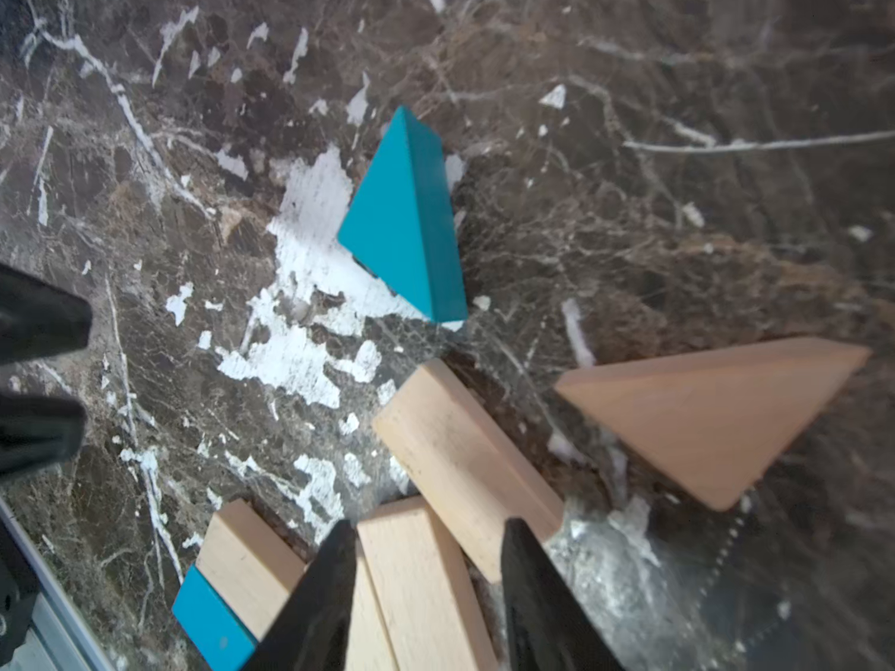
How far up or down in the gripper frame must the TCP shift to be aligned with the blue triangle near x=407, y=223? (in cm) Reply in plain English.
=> The up/down offset of the blue triangle near x=407, y=223 from the tool axis, in the tool frame, is 6.0 cm up.
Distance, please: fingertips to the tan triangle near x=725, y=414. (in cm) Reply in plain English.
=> Measured from the fingertips, the tan triangle near x=725, y=414 is 7.0 cm away.
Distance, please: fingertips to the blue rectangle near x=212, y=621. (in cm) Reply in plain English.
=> Measured from the fingertips, the blue rectangle near x=212, y=621 is 14.1 cm away.
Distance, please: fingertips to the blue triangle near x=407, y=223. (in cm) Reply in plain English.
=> Measured from the fingertips, the blue triangle near x=407, y=223 is 7.6 cm away.
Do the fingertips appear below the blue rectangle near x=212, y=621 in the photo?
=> No.
